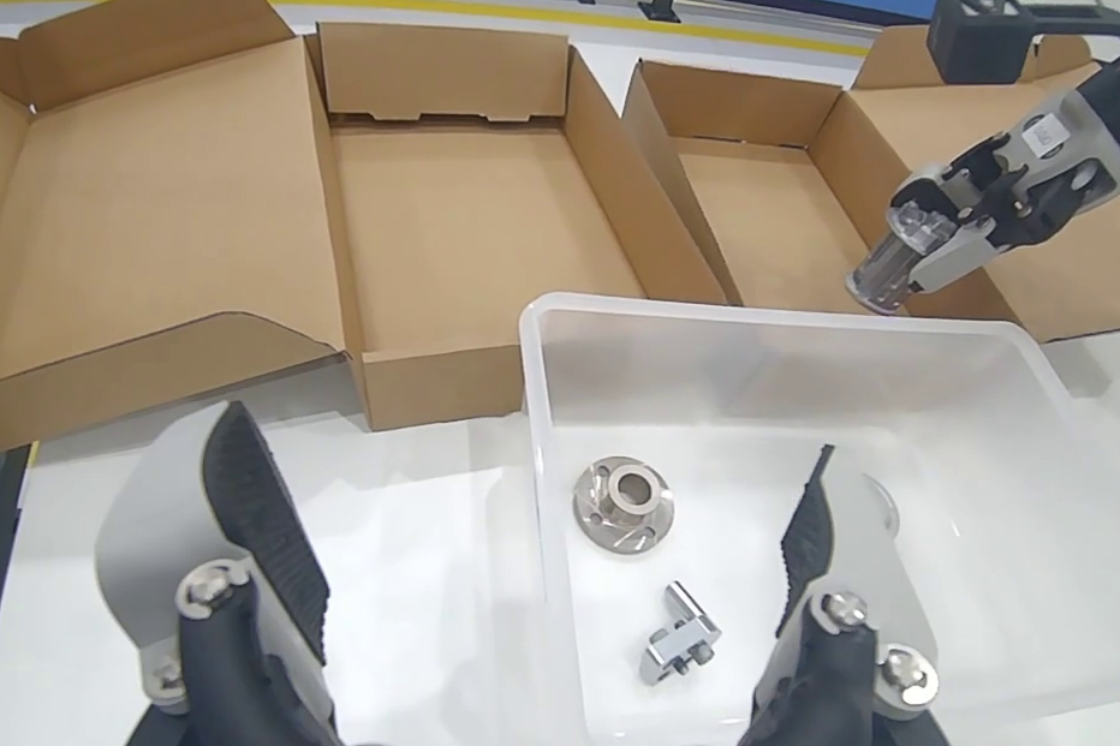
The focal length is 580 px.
Is the flanged disc at (624, 503) more than 0.03 m wide, edge to edge? Return a boolean. true
Quick one: depth of the small bracket at (681, 634)? No need to be exact. 0.28 m
